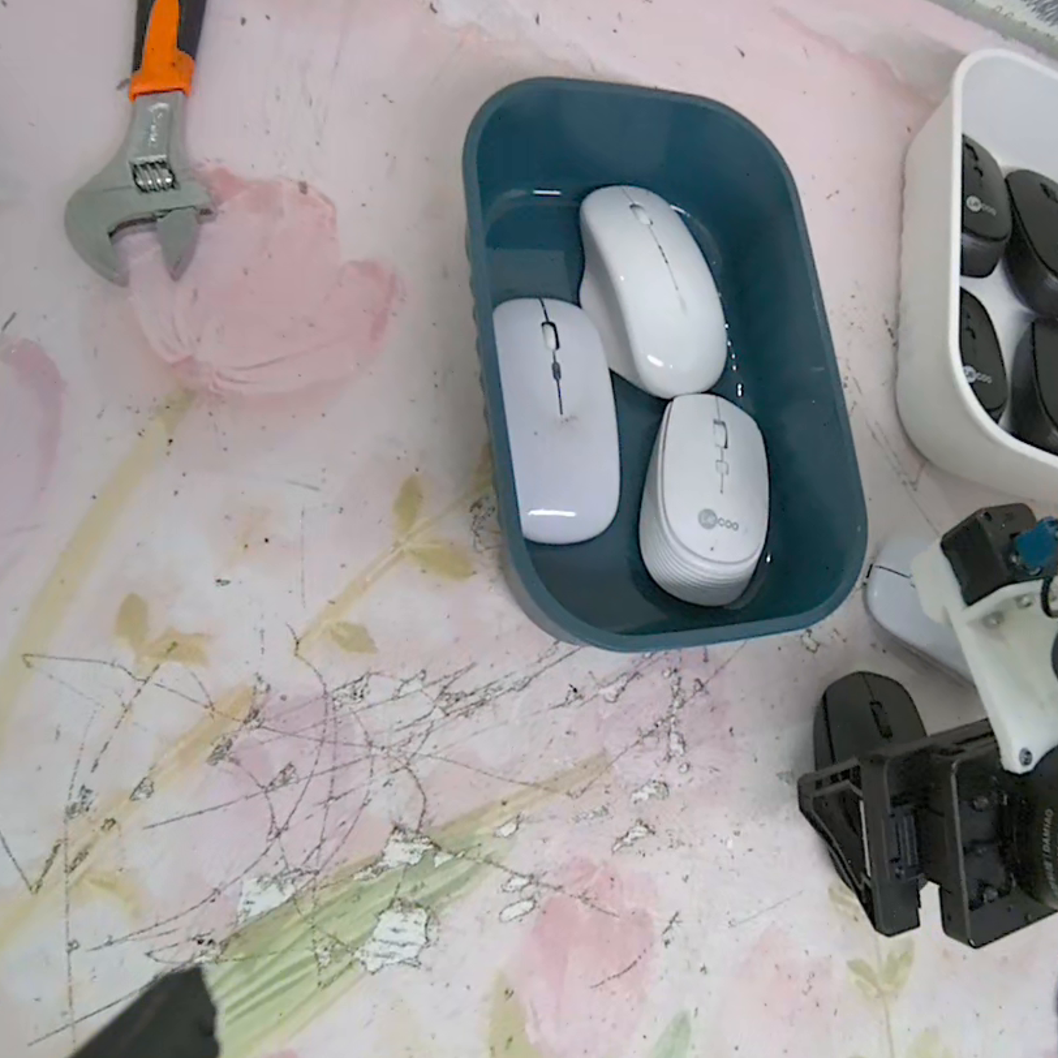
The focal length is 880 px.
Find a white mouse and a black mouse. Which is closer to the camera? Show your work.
White mouse: pixel (648, 280), depth ≈ 42.5 cm
Black mouse: pixel (1056, 270), depth ≈ 53.2 cm
Comparison: 42.5 < 53.2
Closer to the camera: white mouse
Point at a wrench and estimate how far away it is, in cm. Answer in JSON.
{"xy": [143, 189], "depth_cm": 37.1}
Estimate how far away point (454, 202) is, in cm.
43.6
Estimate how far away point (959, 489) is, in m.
0.504
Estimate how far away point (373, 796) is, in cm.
35.2
